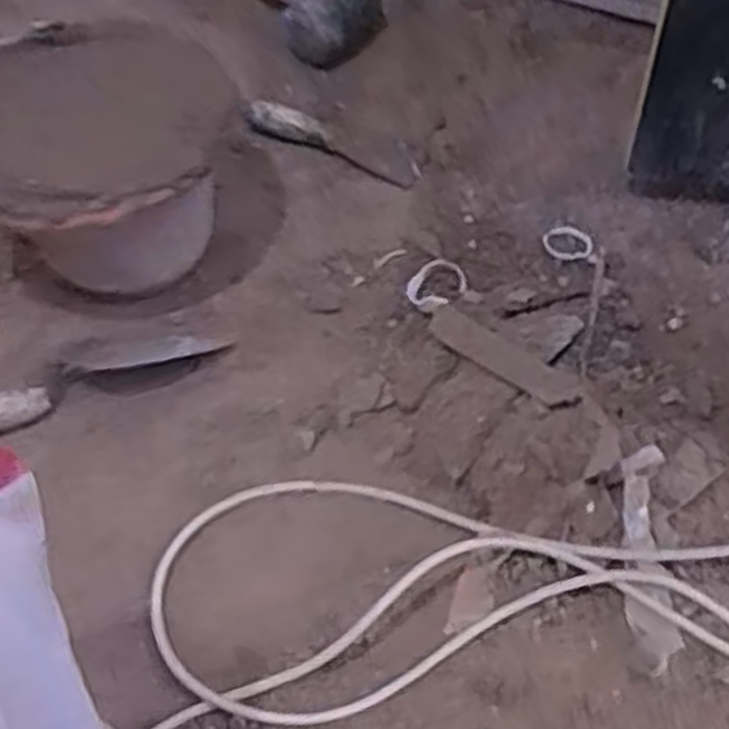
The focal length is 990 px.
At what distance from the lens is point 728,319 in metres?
0.929

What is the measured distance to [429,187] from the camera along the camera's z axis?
1.046 m

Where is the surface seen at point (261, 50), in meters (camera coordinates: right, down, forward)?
(-0.114, -0.351, 1.179)

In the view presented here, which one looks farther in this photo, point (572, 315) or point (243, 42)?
point (243, 42)

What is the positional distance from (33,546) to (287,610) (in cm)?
39.4

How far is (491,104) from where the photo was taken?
1.140 m

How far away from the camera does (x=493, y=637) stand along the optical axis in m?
0.785

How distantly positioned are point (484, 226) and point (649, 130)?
18.1 centimetres

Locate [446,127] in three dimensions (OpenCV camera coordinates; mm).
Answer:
(91, -254, 1113)

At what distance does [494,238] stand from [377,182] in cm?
13.9

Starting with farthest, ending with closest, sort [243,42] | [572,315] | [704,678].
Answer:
[243,42] → [572,315] → [704,678]

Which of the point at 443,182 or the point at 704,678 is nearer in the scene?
the point at 704,678

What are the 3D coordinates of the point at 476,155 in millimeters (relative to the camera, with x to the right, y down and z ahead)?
(121, -221, 1087)

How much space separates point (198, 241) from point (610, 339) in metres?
0.391

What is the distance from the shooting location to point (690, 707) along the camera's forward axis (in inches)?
29.10

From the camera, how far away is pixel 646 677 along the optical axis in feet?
2.472

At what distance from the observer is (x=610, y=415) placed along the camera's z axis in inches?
33.50

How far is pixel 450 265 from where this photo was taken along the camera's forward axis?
3.171ft

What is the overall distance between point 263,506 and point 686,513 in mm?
367

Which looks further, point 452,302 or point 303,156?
point 303,156

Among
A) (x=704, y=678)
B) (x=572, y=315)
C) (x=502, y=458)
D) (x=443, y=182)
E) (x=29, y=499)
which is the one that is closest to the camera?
(x=29, y=499)

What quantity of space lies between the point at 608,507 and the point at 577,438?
2.53 inches

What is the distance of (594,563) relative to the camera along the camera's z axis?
79.1 centimetres
